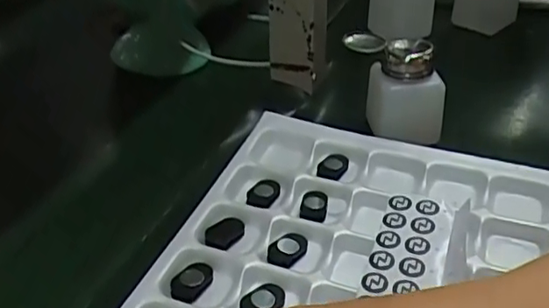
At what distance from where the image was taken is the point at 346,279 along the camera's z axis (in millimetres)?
336

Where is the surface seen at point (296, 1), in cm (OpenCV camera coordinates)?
(1.8, -12.3, 46.6)

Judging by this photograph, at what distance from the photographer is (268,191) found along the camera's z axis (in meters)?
0.404

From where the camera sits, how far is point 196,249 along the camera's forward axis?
0.358 metres

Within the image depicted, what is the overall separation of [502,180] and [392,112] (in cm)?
9.5

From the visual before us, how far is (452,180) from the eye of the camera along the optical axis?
0.412 meters

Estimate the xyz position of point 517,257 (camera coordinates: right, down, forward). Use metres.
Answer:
(0.153, 0.065, 0.366)

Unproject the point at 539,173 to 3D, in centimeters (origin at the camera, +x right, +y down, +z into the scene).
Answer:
(18.2, 1.4, 39.8)

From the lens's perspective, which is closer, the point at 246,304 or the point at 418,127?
the point at 246,304

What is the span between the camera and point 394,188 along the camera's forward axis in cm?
41.7

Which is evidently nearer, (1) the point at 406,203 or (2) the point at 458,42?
(1) the point at 406,203

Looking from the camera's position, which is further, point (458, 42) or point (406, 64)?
point (458, 42)

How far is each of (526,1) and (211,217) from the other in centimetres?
48.9

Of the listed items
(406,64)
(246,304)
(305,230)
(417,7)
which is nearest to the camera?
(246,304)

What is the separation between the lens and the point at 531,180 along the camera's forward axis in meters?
0.399

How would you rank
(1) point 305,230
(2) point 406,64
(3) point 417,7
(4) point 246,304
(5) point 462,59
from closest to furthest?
(4) point 246,304 → (1) point 305,230 → (2) point 406,64 → (3) point 417,7 → (5) point 462,59

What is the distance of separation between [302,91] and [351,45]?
0.272ft

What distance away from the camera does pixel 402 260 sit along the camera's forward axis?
12.62 inches

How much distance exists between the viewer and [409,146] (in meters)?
0.427

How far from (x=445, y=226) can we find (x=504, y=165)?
0.309 feet

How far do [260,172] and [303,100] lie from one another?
4.30 inches

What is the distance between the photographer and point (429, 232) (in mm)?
337

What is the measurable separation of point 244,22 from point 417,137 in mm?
322
